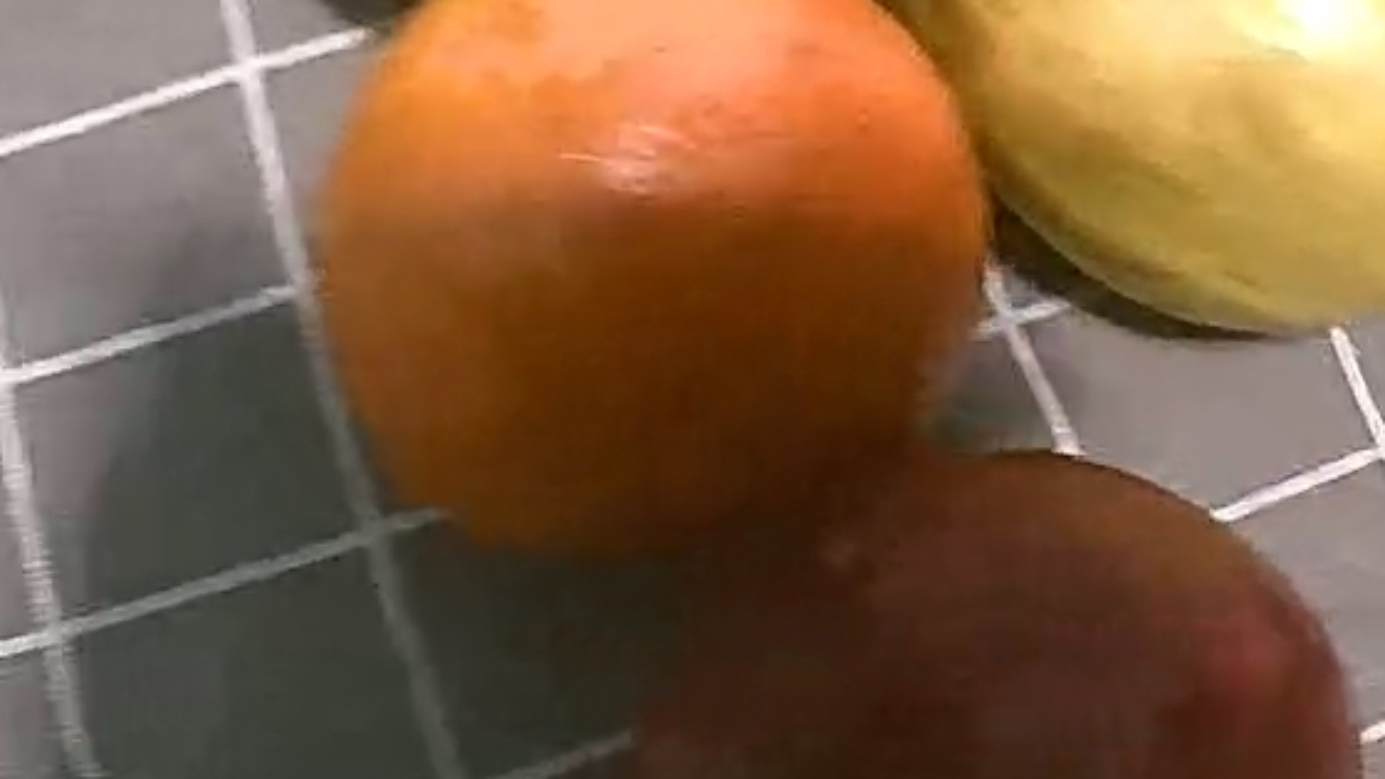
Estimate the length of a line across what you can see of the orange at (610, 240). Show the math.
Physical size ≈ 6.1 cm
Opposite edges: (333, 347), (954, 108)
Size in the image = √((954 - 333)² + (347 - 108)²) = 665 px
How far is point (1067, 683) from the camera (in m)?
0.108
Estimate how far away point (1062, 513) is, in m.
0.121
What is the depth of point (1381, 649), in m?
0.176
